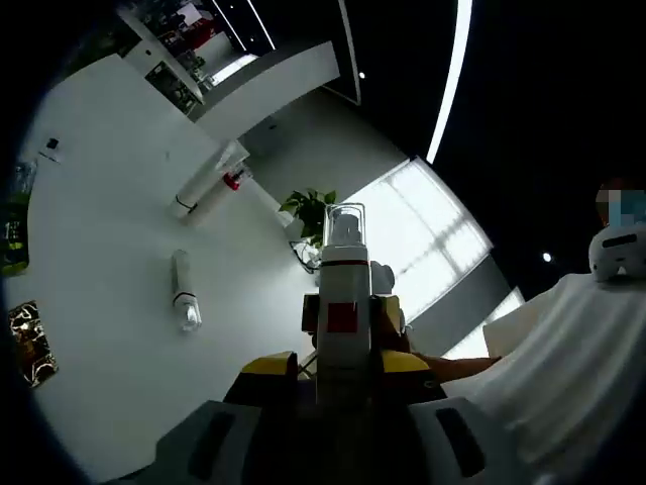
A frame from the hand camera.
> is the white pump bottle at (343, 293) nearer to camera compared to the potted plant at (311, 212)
yes
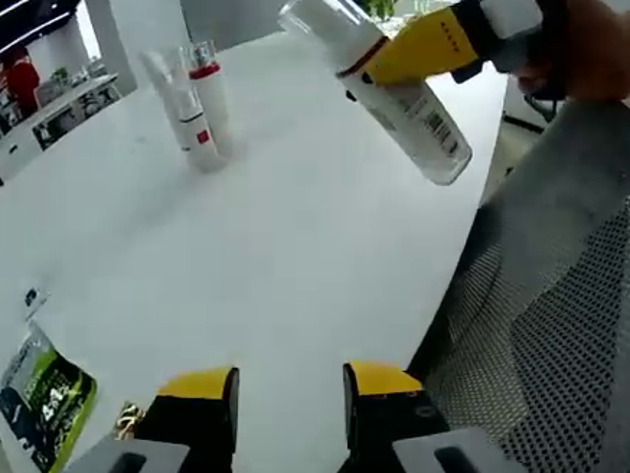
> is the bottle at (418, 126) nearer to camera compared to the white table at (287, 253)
yes
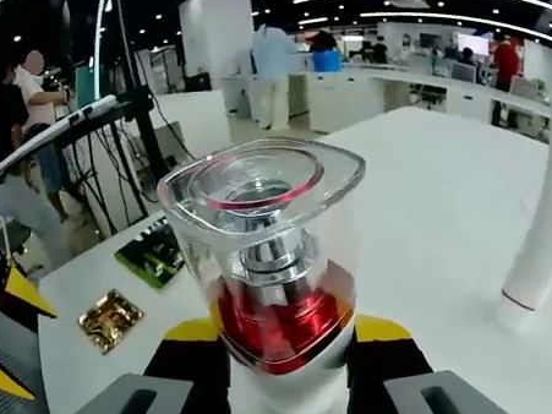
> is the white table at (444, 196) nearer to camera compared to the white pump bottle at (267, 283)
no
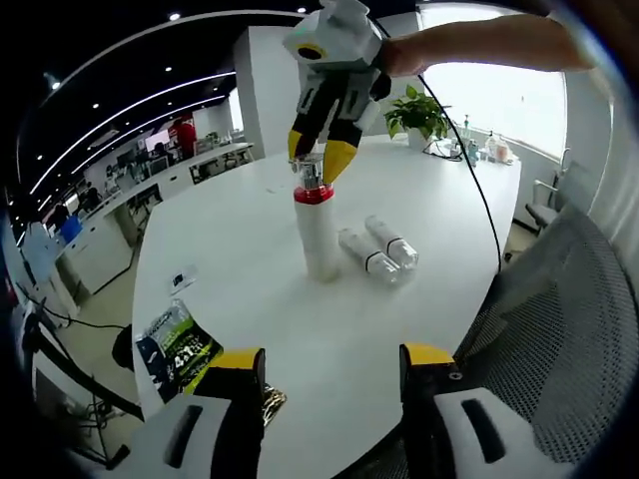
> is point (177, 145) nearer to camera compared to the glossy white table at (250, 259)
no
